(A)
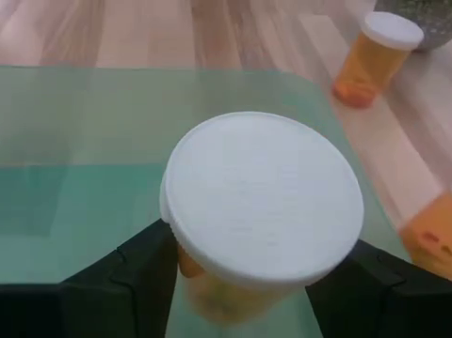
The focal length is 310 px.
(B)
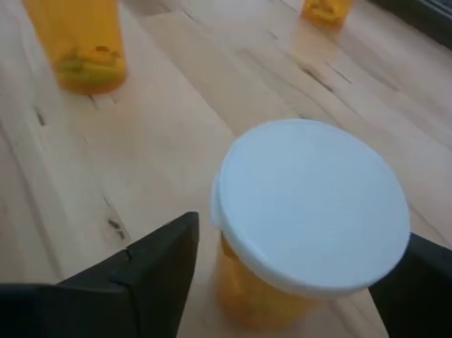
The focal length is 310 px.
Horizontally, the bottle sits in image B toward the left.
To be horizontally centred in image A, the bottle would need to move left.
